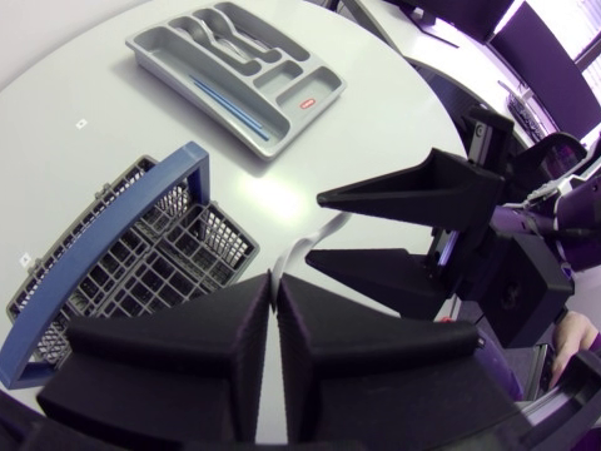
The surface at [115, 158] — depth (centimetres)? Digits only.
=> 34.2
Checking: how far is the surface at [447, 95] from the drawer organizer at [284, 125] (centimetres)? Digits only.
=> 148.1
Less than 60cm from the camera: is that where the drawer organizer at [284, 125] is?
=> Yep
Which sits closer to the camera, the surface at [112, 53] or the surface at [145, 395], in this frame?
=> surface at [145, 395]
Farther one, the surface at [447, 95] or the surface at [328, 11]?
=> surface at [447, 95]
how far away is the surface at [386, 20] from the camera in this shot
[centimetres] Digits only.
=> 86.9
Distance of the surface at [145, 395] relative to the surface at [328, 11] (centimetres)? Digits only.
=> 99.8
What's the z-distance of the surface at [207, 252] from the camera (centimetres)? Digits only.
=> 23.5
